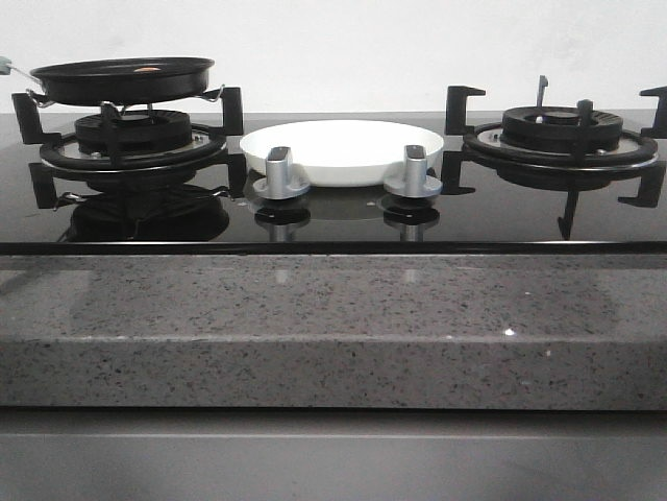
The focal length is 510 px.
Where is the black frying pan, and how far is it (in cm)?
(106, 80), 42.9 cm
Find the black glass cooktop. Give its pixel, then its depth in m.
(317, 184), 0.397 m
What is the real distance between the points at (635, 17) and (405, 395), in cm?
74.6
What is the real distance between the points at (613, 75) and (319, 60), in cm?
43.8
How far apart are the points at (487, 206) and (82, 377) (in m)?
0.709
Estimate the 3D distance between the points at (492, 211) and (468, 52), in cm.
24.9
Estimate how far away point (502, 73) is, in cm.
76.4
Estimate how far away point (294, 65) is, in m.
0.765
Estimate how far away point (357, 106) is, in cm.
78.3
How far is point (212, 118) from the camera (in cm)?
79.6
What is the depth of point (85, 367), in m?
0.240
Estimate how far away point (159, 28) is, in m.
0.751
